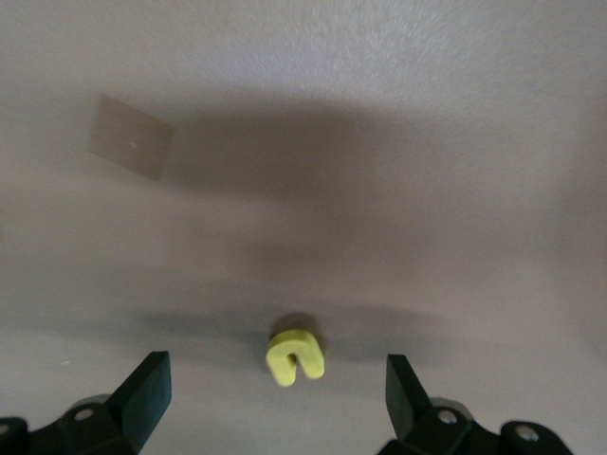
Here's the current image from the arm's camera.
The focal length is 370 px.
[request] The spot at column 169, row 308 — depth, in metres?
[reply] Around 0.168 metres.
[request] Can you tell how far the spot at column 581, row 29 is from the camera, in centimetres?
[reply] 12.2 centimetres from the camera.
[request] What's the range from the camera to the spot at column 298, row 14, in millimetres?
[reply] Maybe 124 millimetres.
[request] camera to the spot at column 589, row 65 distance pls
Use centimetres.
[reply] Looks like 12.6 centimetres.
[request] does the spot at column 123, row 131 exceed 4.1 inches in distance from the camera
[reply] yes
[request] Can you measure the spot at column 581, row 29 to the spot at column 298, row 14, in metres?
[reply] My estimate is 0.095 metres.
